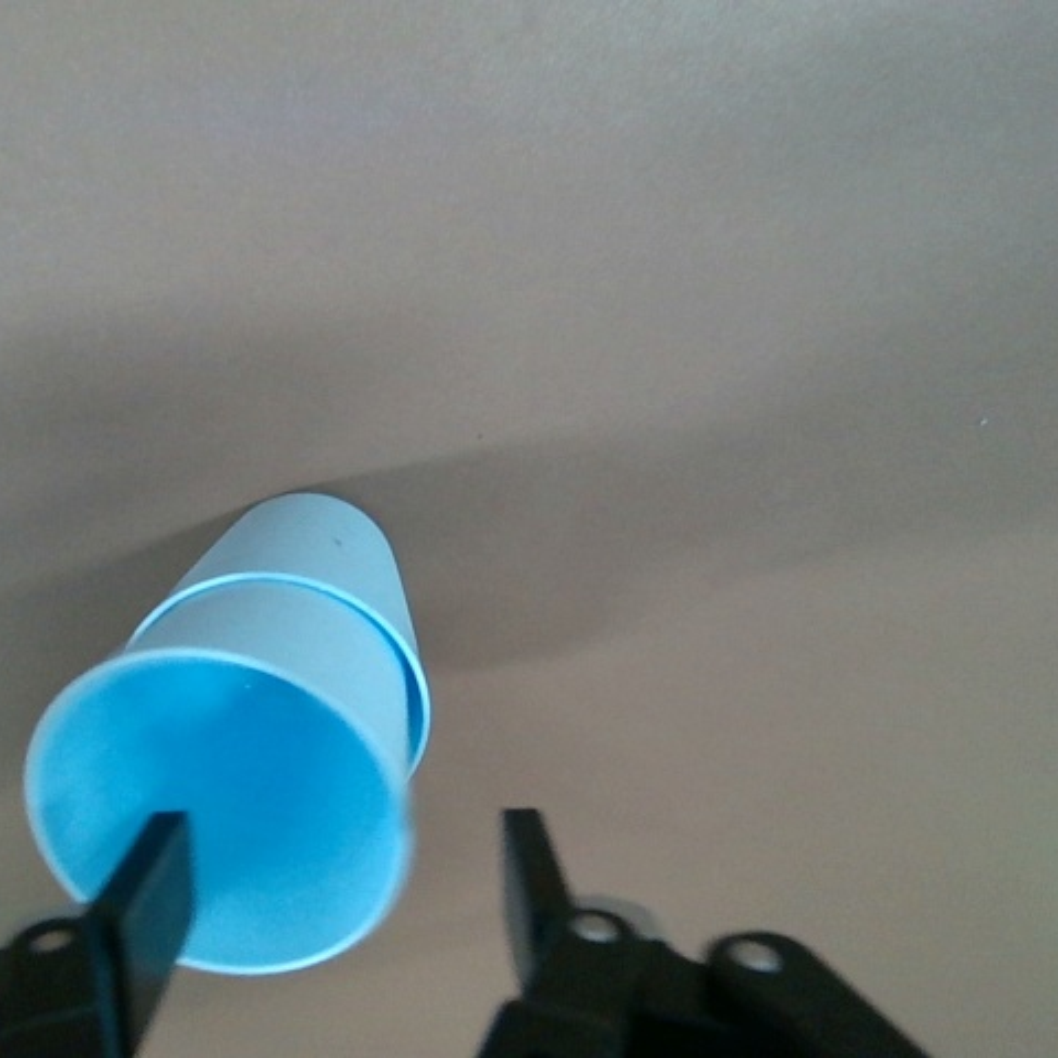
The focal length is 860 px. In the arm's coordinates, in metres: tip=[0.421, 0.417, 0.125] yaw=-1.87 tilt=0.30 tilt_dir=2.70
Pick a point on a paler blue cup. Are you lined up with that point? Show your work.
Paler blue cup: at (263, 704)
Spot straight below the gripper: (348, 842)
Offset right in the image ~ -0.022 m
Offset up in the image ~ 0.007 m
Image right, in the arm's axes = (cos(yaw), sin(yaw)) = (cos(-1.87), sin(-1.87)) = (-0.295, -0.956)
Image up, in the arm's axes = (-sin(yaw), cos(yaw)) = (0.956, -0.295)
Move = offset right * image right + offset up * image up = -0.022 * (-0.295, -0.956) + 0.007 * (0.956, -0.295) = (0.013, 0.019) m
Goal = tip + move = (0.421, 0.417) + (0.013, 0.019) = (0.434, 0.436) m
Length of the move = sqrt(0.013**2 + 0.019**2) = 0.023 m
Lined up (within 0.02 m)? 0.023 >= 0.02, so no
